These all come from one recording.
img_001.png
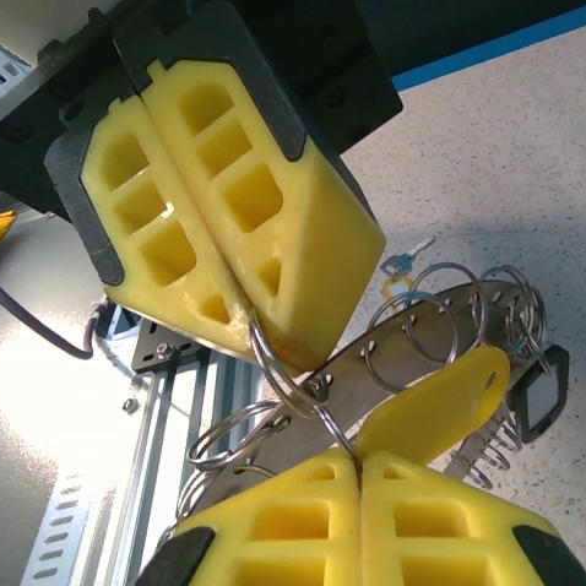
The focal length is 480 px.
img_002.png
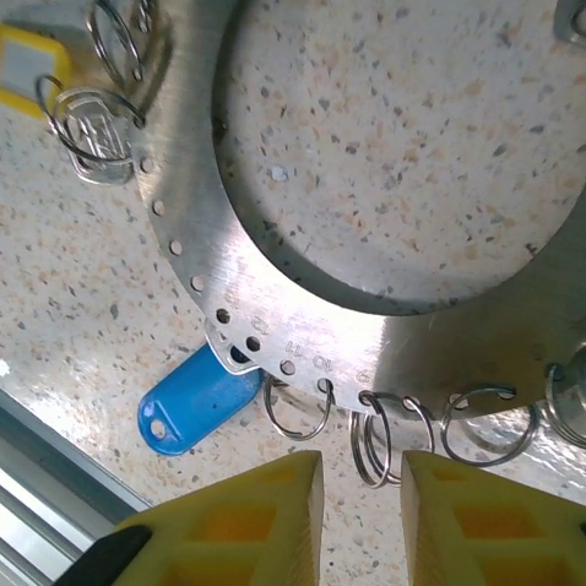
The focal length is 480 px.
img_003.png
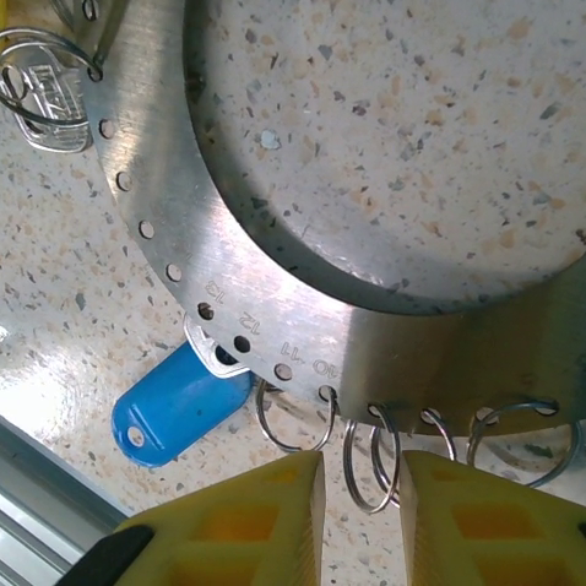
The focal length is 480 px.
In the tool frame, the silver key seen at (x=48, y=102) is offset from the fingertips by 3.0 inches to the left, 2.5 inches up and 2.3 inches forward.
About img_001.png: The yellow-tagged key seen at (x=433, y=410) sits 1.0 inches from the gripper's fingertips.
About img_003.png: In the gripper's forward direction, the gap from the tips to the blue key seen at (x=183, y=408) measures 1.1 inches.
